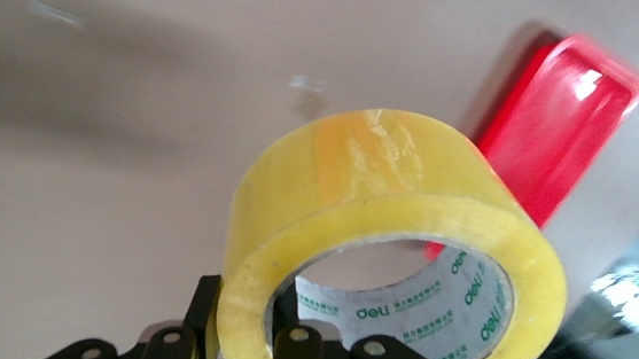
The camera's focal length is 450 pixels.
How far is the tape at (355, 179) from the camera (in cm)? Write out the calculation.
Real span ≈ 9.7 cm
Edges: (226, 252), (553, 251)
Span in the image = √((553 - 226)² + (252 - 251)²) = 327 px
Distance from the camera = focal length · real span / span in the image = 450 · 9.7 / 327 = 13.3 cm
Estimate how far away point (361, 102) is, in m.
0.447
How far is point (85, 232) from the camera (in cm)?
38.3
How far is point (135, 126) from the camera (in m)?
0.355
